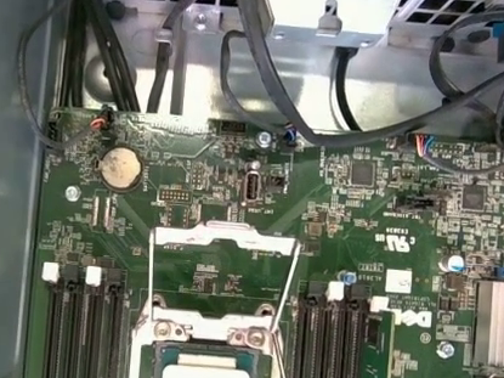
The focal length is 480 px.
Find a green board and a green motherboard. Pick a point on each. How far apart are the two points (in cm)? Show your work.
Green board: pixel (371, 212), depth ≈ 24.6 cm
Green motherboard: pixel (400, 241), depth ≈ 24.6 cm
Difference in the image plane ≈ 2.1 cm
Depth difference = 24.6 - 24.6 = 0.0 cm
Total distance = √(difference in the image plane² + depth difference²) = √(2.1² + 0.0²) = 2.1 cm
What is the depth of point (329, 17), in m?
0.166
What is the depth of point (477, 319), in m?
0.243
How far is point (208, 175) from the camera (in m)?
0.246
